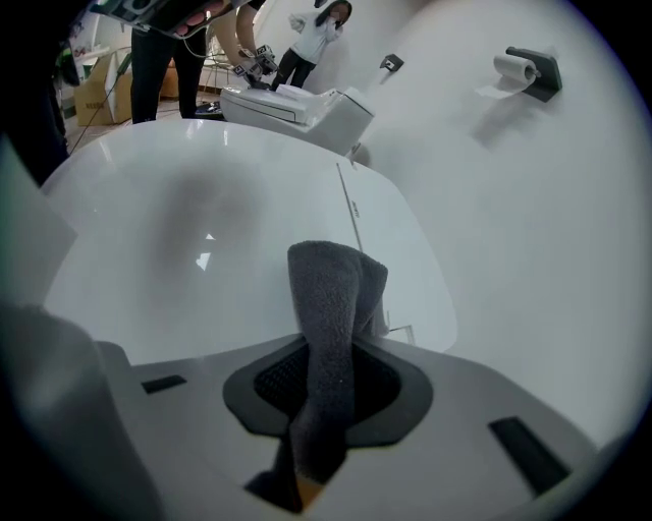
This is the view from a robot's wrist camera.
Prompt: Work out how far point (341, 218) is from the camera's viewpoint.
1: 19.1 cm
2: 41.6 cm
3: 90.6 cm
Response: 1

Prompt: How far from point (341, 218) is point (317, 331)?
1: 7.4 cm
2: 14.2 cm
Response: 2

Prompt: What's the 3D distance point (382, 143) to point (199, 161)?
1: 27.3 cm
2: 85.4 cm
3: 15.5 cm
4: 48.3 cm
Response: 2

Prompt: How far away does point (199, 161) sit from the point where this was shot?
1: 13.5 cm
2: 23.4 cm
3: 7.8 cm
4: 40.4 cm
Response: 1

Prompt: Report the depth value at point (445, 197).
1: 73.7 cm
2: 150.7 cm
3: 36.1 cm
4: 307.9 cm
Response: 3

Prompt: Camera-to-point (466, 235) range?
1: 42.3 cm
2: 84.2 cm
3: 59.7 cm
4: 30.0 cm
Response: 4

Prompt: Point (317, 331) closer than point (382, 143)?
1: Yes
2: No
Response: 1

